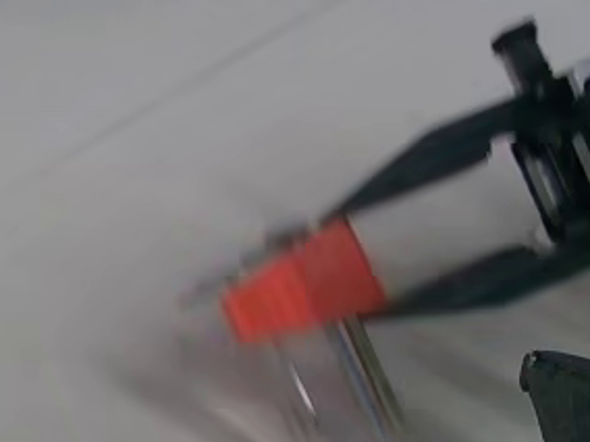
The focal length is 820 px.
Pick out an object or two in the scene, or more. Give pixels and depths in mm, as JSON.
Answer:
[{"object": "holder", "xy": [304, 279], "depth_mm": 238}]

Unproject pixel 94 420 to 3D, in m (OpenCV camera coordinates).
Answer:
(-0.060, 0.060, 0.235)

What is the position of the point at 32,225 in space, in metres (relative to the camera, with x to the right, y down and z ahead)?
(-0.098, 0.001, 0.297)

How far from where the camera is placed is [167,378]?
25.1 centimetres

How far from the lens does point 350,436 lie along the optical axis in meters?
0.243

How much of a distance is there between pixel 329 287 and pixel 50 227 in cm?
11.9

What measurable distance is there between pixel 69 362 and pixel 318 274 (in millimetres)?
84

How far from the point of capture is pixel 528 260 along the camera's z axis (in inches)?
9.34

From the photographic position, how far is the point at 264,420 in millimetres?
244

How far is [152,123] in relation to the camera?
35.9cm

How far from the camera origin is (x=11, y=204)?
1.002 feet

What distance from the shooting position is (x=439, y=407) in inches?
10.03

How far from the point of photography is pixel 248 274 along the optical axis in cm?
24.2
